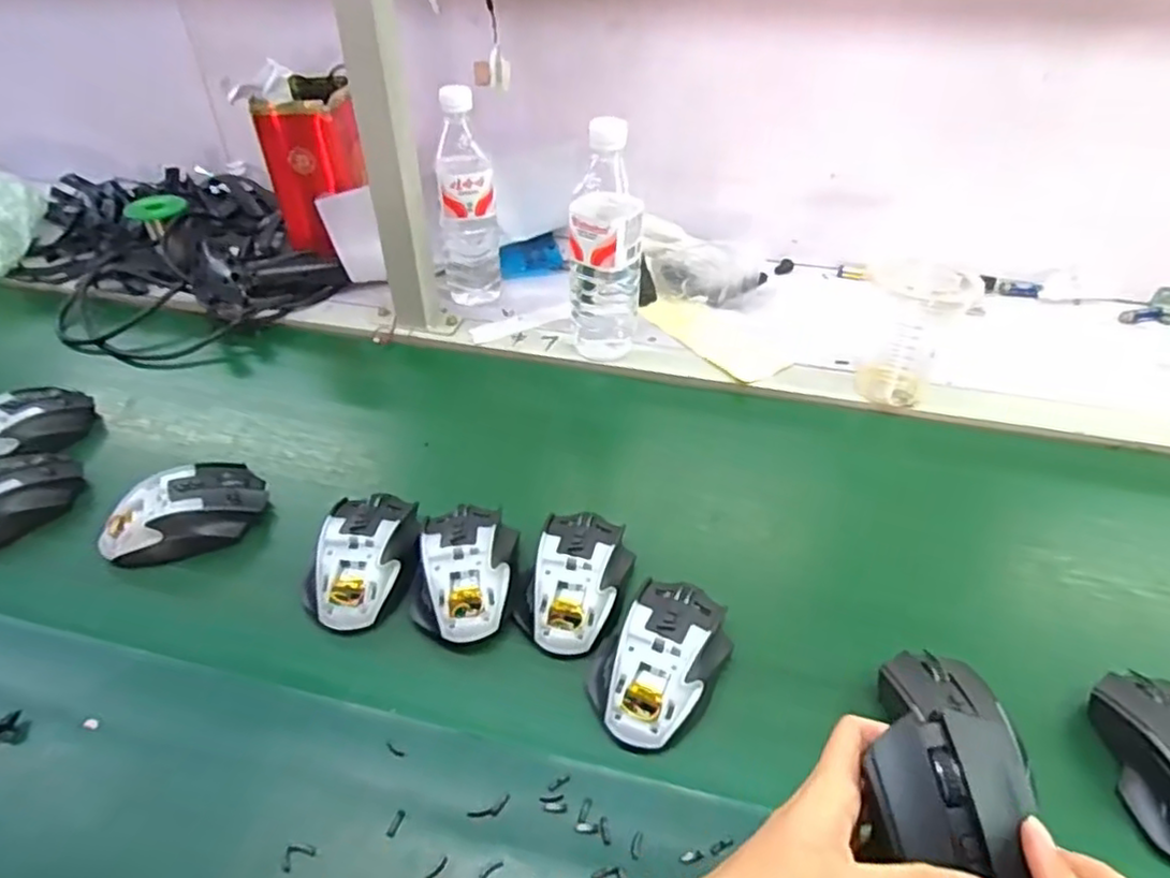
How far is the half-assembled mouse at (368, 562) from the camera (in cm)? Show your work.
Endpoints: (361, 498), (361, 631)
Physical size ≈ 9.8 cm
Apparent size = 631 − 498 = 133 px
Focal length ≈ 700 px
Distance = focal length × physical size ÷ apparent size = 700 × 9.8 ÷ 133 = 51.6 cm
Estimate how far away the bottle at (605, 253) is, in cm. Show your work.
Endpoints: (605, 116), (605, 362)
Physical size ≈ 23.5 cm
Apparent size = 362 − 116 = 246 px
Distance = focal length × physical size ÷ apparent size = 700 × 23.5 ÷ 246 = 66.9 cm
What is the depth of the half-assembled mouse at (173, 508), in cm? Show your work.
Endpoints: (97, 539), (268, 489)
Physical size ≈ 13.8 cm
Apparent size = √((268 − 97)² + (539 − 489)²) = 178 px
Distance = focal length × physical size ÷ apparent size = 700 × 13.8 ÷ 178 = 54.3 cm
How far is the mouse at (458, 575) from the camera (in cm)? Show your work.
Endpoints: (464, 504), (464, 646)
Physical size ≈ 10.2 cm
Apparent size = 646 − 504 = 142 px
Distance = focal length × physical size ÷ apparent size = 700 × 10.2 ÷ 142 = 50.3 cm
